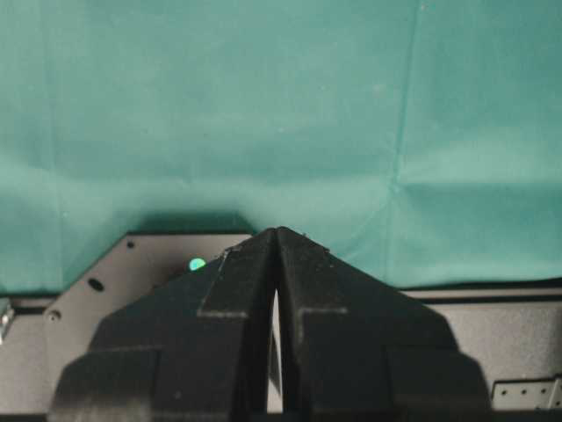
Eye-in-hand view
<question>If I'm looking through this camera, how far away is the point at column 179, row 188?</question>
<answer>About 31.8 cm from the camera.</answer>
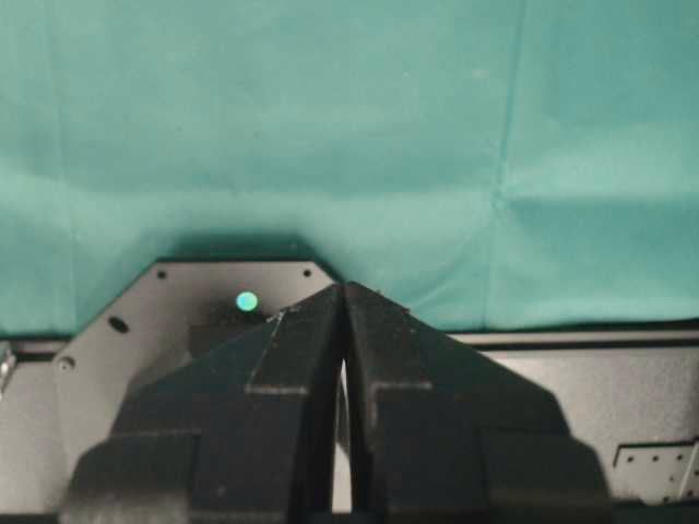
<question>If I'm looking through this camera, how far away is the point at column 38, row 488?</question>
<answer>About 35.6 cm from the camera.</answer>
